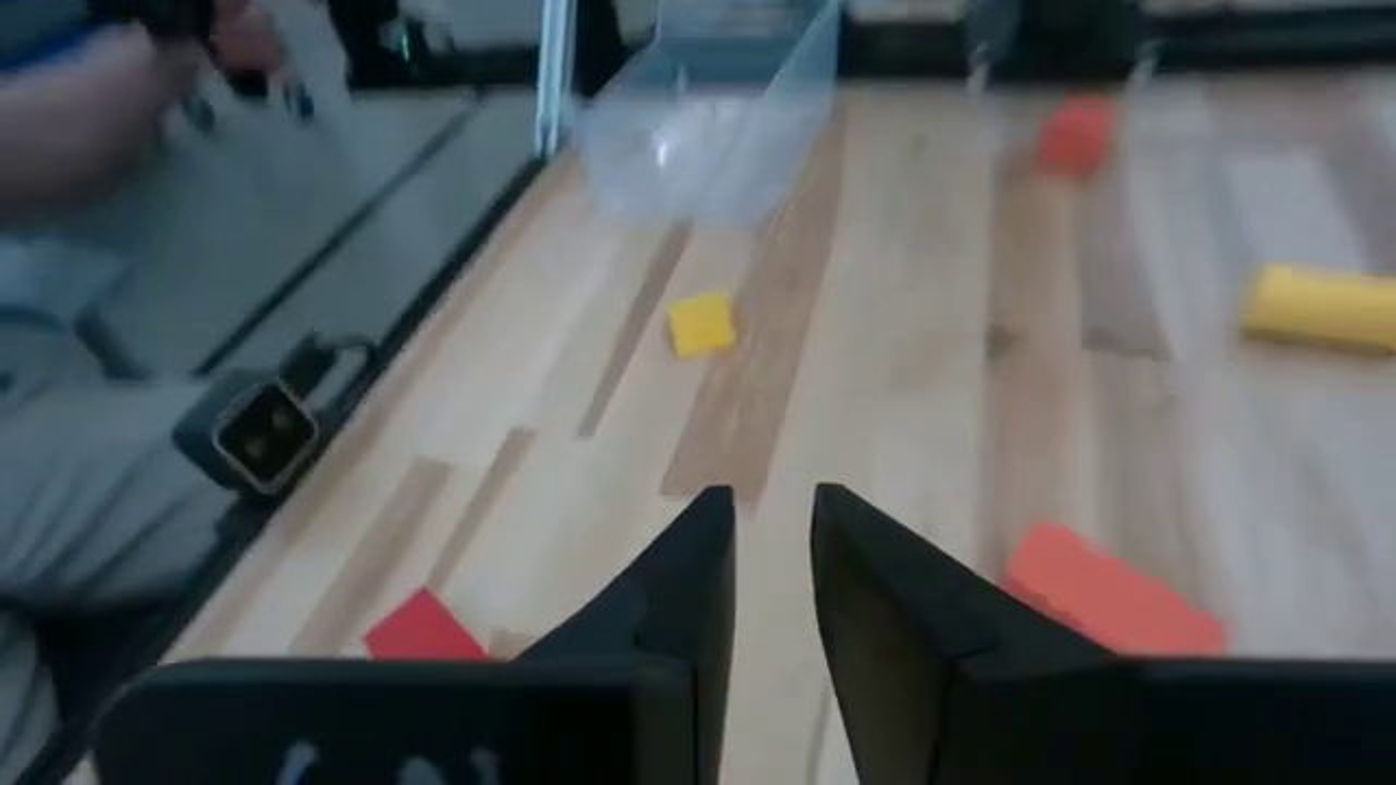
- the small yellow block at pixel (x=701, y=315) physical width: 3.3 cm
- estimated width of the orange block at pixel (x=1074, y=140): 4.2 cm
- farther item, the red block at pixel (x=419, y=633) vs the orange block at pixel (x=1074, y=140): The orange block
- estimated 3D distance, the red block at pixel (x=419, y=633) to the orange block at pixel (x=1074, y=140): 44.0 cm
